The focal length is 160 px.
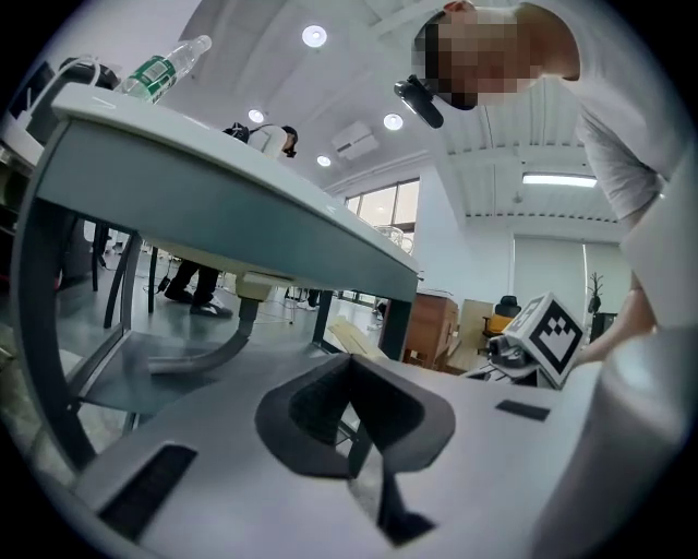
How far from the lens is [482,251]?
290.1cm

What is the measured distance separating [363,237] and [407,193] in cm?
533.1

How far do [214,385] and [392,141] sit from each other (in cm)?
560.5

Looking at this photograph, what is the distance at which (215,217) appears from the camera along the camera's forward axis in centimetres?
11.8

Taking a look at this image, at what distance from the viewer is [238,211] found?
131mm

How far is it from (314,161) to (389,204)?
123.00 inches

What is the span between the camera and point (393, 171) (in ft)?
15.824

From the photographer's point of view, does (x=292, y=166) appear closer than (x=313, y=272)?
No

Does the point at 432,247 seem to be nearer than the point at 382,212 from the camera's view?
Yes

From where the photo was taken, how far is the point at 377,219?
16.683 ft

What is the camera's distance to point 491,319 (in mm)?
2438

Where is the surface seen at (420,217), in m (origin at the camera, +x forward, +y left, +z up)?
(3.869, -1.823, 1.508)

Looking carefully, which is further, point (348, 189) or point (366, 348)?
point (348, 189)

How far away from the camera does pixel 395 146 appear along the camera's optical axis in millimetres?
3961

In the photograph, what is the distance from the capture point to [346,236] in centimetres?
23.0

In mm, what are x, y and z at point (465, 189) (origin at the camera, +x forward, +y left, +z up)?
(2430, -2120, 1598)

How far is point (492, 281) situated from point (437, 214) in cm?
197.8

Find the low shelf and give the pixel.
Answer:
[137,358]

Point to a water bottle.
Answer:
(163,68)
